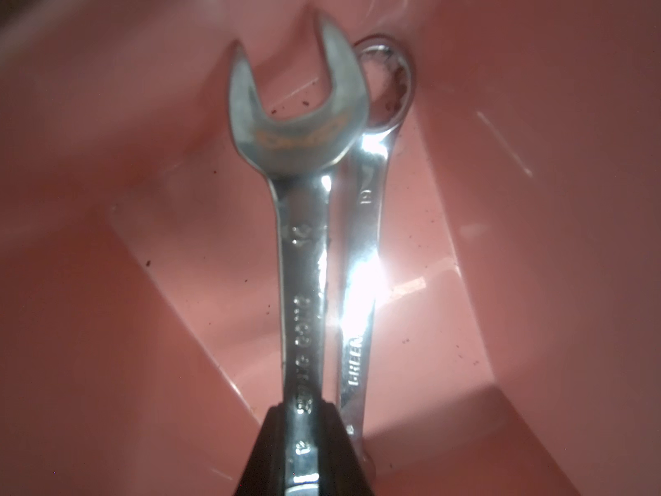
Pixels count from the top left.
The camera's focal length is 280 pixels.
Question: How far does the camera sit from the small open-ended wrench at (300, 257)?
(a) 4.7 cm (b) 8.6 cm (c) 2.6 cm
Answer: (b)

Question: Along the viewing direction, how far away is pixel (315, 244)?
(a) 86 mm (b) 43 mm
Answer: (a)

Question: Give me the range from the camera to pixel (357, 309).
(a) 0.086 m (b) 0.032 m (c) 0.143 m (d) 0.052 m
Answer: (c)

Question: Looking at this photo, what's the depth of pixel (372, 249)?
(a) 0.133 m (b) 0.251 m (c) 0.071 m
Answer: (a)

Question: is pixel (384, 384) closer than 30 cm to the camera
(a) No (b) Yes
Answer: (b)

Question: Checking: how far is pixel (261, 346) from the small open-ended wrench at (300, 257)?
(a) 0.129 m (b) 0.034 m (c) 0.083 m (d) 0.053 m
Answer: (c)

